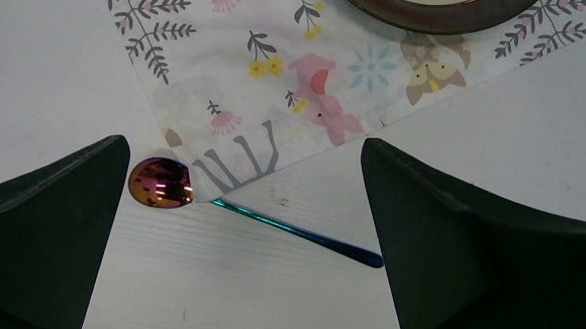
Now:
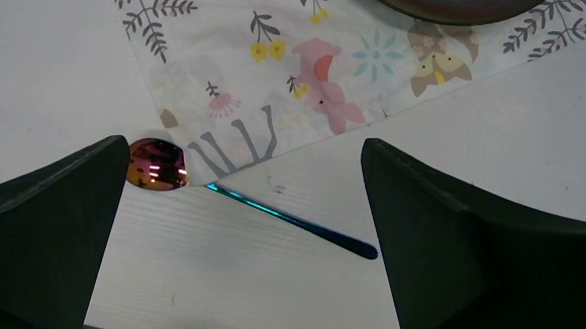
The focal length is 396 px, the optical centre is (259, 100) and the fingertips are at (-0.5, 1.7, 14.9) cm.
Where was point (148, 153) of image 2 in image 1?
[154, 172]
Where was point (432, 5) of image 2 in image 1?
[422, 16]
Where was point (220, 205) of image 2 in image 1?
[227, 220]
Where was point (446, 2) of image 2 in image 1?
[435, 13]
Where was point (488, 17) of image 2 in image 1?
[478, 25]
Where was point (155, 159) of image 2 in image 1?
[161, 178]
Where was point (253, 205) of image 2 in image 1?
[258, 219]
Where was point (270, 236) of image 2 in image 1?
[276, 249]
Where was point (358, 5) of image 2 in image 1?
[350, 20]
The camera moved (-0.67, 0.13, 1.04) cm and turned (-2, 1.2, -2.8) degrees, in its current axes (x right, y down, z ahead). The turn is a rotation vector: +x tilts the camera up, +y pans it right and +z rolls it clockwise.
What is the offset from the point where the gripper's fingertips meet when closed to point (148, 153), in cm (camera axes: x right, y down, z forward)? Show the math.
Same point in image 1: (154, 172)
Lens distortion: small
Corrected for the turn = (154, 172) rotated by (2, -1.2, 2.8) degrees = (143, 153)
Disparity in x = 143 - 148 = -5 px, too small to triangulate
Estimated depth ≈ 28.0 cm
Right of the camera = (x - centre x) · depth / focal length = (148 - 259) · 28.0 / 396 = -7.8 cm
Down from the camera = (y - centre y) · depth / focal length = (153 - 100) · 28.0 / 396 = 3.7 cm
Offset = (right, down, depth) - fingertips = (-7.8, 3.7, 28.0) - (-0.5, 1.7, 14.9) = (-7.3, 2.0, 13.1) cm
Would closing now pinch that exact spot? no
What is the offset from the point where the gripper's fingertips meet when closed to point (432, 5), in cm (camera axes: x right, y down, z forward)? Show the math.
Same point in image 1: (422, 16)
Lens distortion: small, but the point shifts too little to triangulate reliably
Estimated depth ≈ 28.4 cm
Right of the camera = (x - centre x) · depth / focal length = (432 - 259) · 28.4 / 396 = 12.4 cm
Down from the camera = (y - centre y) · depth / focal length = (5 - 100) · 28.4 / 396 = -6.8 cm
Offset = (right, down, depth) - fingertips = (12.4, -6.8, 28.4) - (-0.5, 1.7, 14.9) = (12.9, -8.5, 13.5) cm
Would closing now pinch that exact spot? no
